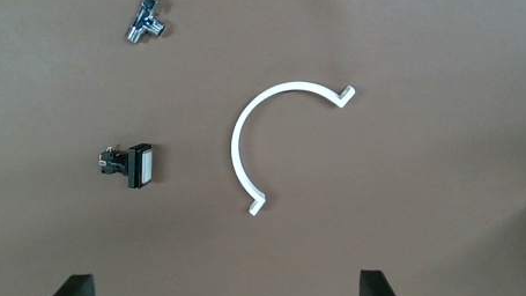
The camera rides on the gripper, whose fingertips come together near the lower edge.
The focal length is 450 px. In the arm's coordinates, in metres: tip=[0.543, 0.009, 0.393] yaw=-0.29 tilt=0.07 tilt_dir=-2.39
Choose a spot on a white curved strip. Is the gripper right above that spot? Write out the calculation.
White curved strip: at (340, 101)
Spot straight below the gripper: (261, 114)
Gap right in the picture ≈ 0.097 m
Gap up in the picture ≈ 0.017 m
Picture right, in the arm's axes = (cos(yaw), sin(yaw)) = (cos(-0.29), sin(-0.29)) = (0.958, -0.286)
Picture up, in the arm's axes = (-sin(yaw), cos(yaw)) = (0.286, 0.958)
Move = gap right * picture right + gap up * picture up = 0.097 * (0.958, -0.286) + 0.017 * (0.286, 0.958) = (0.098, -0.011) m
Target = tip + move = (0.543, 0.009) + (0.098, -0.011) = (0.641, -0.002) m
Length of the move = sqrt(0.098^2 + (-0.011)^2) = 0.099 m
Lined up (within 0.02 m)? 0.099 >= 0.02, so no
